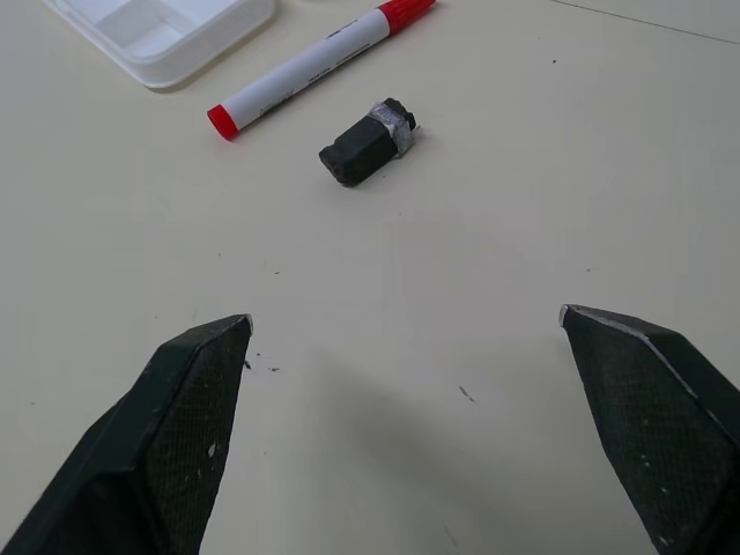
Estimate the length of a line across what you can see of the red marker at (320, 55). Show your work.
Physical span: about 1.3 cm
Edges: (313, 45), (330, 71)
Span in pixels = sqrt((330 - 313)^2 + (71 - 45)^2) = 31 px
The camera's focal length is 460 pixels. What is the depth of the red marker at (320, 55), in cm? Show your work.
Depth = focal length * physical span / span in pixels = 460 * 1.3 / 31 = 19.3 cm
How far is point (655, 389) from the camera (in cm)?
7.0
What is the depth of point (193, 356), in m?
0.071
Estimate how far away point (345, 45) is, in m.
0.204
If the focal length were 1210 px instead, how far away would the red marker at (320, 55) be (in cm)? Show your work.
Depth = focal length * physical span / span in pixels = 1210 * 1.3 / 31 = 50.7 cm
